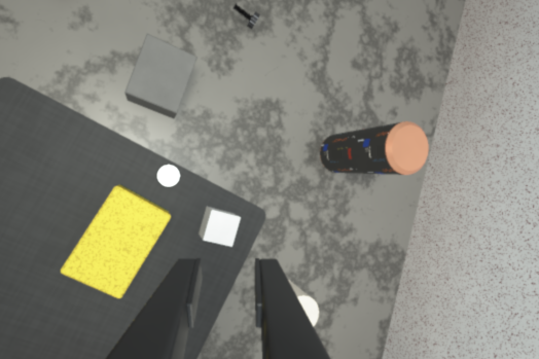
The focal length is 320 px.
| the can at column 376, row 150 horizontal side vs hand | right |
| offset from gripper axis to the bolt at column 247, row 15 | right 1 centimetre, up 9 centimetres |
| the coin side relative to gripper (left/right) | left |
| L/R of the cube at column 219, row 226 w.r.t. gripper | left |
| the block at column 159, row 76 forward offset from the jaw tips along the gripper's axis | 25 centimetres |
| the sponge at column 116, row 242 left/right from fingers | left 13 centimetres |
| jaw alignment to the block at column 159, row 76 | left 8 centimetres, up 3 centimetres |
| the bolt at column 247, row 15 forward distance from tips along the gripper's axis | 34 centimetres |
